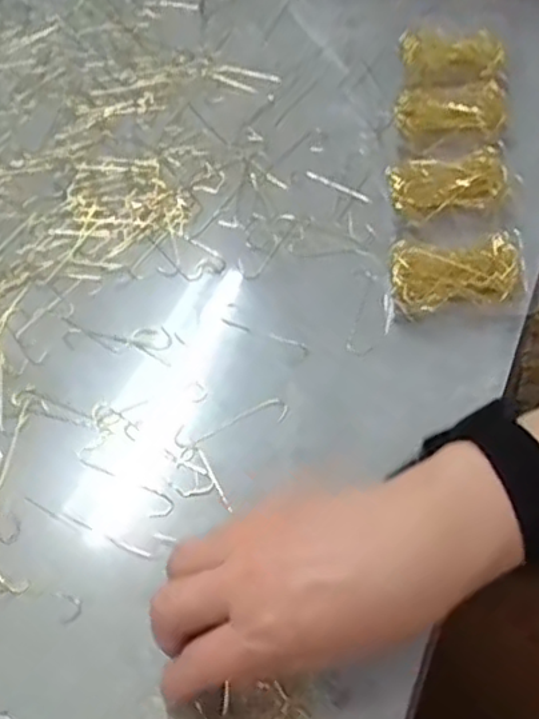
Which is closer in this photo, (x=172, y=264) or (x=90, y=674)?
(x=90, y=674)

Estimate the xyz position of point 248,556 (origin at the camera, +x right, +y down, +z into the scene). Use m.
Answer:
(-0.008, 0.077, 0.286)

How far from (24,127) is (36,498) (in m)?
0.32

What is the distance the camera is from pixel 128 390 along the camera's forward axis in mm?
435

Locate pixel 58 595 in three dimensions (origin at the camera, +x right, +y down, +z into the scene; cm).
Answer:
(-10.4, 11.6, 35.7)

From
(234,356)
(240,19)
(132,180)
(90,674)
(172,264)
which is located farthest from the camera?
(240,19)

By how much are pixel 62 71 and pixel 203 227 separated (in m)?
0.21

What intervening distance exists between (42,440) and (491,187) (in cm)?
31.1

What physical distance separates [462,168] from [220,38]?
254mm

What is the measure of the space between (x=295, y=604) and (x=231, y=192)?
0.33m

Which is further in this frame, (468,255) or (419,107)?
(419,107)

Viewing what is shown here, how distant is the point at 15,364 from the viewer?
1.480 ft

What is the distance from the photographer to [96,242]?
51.4cm

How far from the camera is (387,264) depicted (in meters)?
0.47

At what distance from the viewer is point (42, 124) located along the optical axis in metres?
0.59

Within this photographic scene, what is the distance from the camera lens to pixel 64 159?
1.861 feet

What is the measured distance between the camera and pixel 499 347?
43.4 centimetres

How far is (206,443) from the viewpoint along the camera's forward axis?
1.338ft

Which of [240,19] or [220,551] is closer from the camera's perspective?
[220,551]

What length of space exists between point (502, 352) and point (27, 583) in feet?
0.93

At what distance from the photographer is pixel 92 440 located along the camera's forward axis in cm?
41.4

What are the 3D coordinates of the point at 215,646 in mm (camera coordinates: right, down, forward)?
(-22, 116, 289)

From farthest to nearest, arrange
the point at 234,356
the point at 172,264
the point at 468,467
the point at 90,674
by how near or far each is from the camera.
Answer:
the point at 172,264 → the point at 234,356 → the point at 90,674 → the point at 468,467
